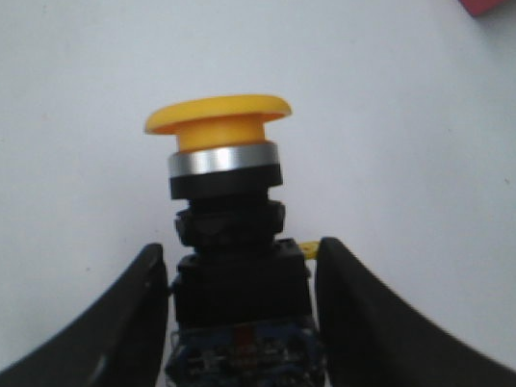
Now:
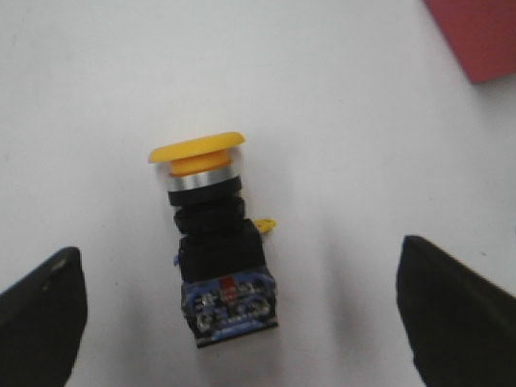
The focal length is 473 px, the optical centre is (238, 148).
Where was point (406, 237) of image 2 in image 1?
on the gripper
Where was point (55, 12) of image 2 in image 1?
out of view
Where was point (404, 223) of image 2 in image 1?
[422, 158]
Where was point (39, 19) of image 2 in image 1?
out of view
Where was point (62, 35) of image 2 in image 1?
[87, 0]
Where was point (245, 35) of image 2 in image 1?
out of view
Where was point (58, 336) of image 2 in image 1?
on the gripper
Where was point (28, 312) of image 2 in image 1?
on the gripper
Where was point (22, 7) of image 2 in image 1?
out of view
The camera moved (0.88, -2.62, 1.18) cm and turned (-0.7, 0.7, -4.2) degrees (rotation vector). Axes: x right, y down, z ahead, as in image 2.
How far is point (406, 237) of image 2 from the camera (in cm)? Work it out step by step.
In image 1: it moves with the camera, so can't triangulate
Estimated depth: about 11.7 cm
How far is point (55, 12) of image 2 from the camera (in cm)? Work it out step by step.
In image 1: out of view, so can't triangulate
Estimated depth: about 20.0 cm
